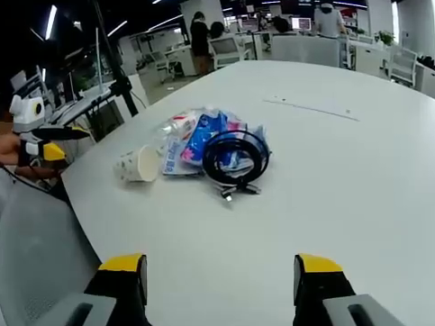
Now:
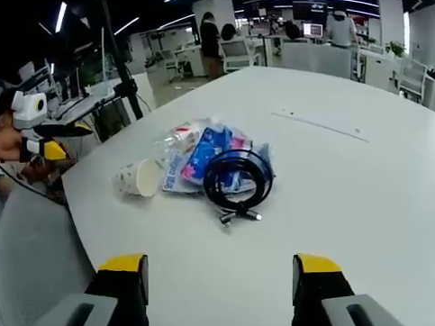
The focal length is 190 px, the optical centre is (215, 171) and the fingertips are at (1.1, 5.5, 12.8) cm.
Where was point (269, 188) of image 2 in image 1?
[266, 163]
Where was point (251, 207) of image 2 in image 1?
[250, 181]
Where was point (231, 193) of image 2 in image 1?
[230, 171]
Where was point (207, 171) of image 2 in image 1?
[205, 152]
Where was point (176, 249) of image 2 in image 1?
[179, 228]
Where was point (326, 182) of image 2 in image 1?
[320, 157]
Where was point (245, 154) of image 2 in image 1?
[241, 135]
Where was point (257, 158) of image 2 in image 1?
[253, 138]
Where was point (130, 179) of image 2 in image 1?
[131, 166]
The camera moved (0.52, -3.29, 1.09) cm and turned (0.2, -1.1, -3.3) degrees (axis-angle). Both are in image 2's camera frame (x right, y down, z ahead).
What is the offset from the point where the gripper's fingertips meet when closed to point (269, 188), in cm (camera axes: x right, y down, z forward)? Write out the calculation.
Match in image 1: (266, 163)
Lens distortion: small
Without the rotation = (266, 163) rotated by (-0.2, 1.1, 3.3) degrees = (270, 167)
Parallax in y = 167 - 188 = -21 px
Pixels from centre = 167 - 171 = -4 px
Depth = (focal length × move down - pixels from centre × move ahead) / parallax = (190 × (-3.29) - (-4) × 1.09) / (-21) = (-625.1 - (-4.36)) / (-21) = -620.74 / (-21) = 29.6 cm
Right of the camera ≈ 8.7 cm
Down from the camera ≈ 2.7 cm
Offset = (right, down, depth) - fingertips = (8.7, 2.7, 29.6) - (1.1, 5.5, 12.8) = (7.6, -2.8, 16.8) cm
Between the fingers? no
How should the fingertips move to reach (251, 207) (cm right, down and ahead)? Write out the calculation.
Match in image 1: (250, 181)
Lens distortion: small
Without the rotation = (250, 181) rotated by (-0.2, 1.1, 3.3) degrees = (253, 184)
Parallax in y = 184 - 207 = -23 px
Pixels from centre = 184 - 171 = 13 px
Depth = (focal length × move down - pixels from centre × move ahead) / parallax = (190 × (-3.29) - 13 × 1.09) / (-23) = (-625.1 - 14.17) / (-23) = -639.27 / (-23) = 27.8 cm
Right of the camera ≈ 5.4 cm
Down from the camera ≈ 5.4 cm
Offset = (right, down, depth) - fingertips = (5.4, 5.4, 27.8) - (1.1, 5.5, 12.8) = (4.3, -0.1, 15.0) cm
Between the fingers? no
